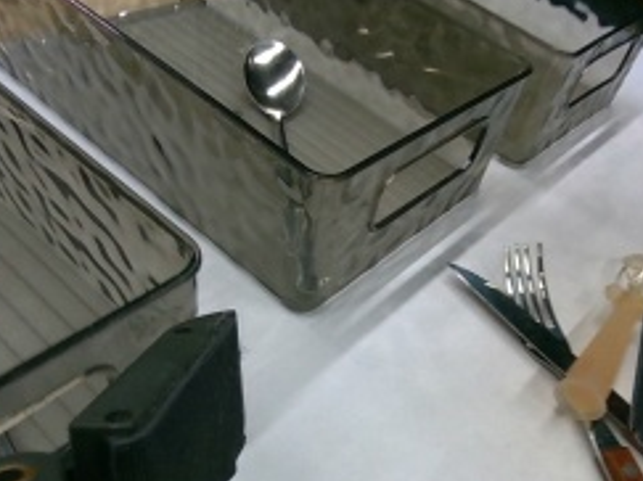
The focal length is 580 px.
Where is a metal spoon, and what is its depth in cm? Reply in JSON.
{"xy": [276, 70], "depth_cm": 32.4}
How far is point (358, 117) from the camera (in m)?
0.353
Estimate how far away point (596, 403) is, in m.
0.229
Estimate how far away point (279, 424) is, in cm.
21.6
